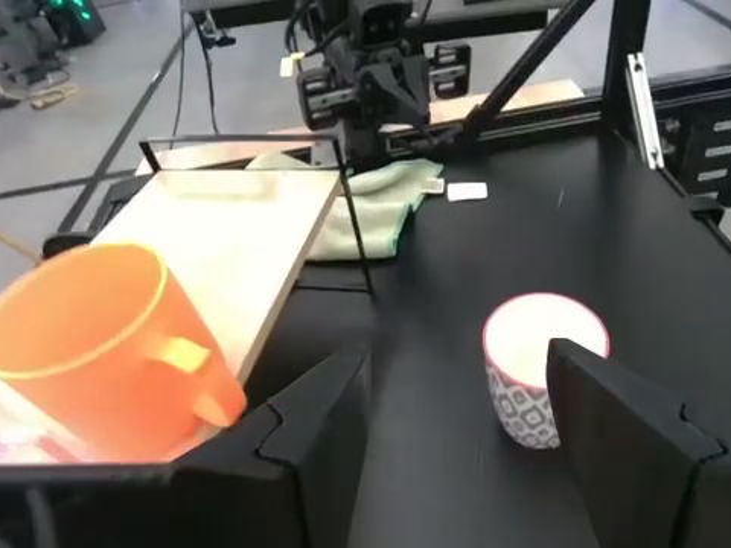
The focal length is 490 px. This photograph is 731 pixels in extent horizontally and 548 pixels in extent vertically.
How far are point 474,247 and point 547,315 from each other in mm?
234

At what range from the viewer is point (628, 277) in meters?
0.48

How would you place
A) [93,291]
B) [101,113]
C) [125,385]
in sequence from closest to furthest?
[125,385] → [93,291] → [101,113]

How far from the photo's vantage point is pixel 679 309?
0.44 meters

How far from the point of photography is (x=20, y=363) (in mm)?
251

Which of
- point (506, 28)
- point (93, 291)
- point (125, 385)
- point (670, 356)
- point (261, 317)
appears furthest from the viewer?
point (506, 28)

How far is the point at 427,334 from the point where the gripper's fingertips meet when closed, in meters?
0.39

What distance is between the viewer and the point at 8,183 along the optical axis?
3.09 meters

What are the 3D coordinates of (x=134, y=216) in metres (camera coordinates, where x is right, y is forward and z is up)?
(-0.209, 0.474, 0.052)

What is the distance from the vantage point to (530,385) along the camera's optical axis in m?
0.31

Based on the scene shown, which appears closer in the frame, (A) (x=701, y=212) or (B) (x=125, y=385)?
(B) (x=125, y=385)

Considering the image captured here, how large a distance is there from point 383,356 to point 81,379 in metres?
0.30

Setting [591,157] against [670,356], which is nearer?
[670,356]

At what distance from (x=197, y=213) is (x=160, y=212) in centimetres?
3.9

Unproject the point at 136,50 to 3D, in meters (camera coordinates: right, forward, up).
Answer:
(-2.001, 4.565, 1.969)

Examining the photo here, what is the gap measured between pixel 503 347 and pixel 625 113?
512 mm

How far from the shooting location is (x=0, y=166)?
3293 mm

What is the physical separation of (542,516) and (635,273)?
275mm

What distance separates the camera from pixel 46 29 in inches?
195.69

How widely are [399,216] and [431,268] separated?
0.09m

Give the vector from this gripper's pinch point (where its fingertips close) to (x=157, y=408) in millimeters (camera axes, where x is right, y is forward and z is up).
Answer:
(-122, 143, -46)

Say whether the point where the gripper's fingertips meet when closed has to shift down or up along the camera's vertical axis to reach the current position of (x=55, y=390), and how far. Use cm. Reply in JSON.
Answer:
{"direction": "down", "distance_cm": 2.9}

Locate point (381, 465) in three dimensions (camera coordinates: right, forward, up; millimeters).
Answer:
(14, 405, -157)

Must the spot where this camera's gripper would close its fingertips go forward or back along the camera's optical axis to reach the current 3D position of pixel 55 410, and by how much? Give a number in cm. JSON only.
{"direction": "forward", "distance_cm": 12.2}

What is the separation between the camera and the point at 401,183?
0.67 meters

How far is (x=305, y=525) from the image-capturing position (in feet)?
0.21

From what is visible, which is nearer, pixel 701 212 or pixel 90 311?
pixel 90 311
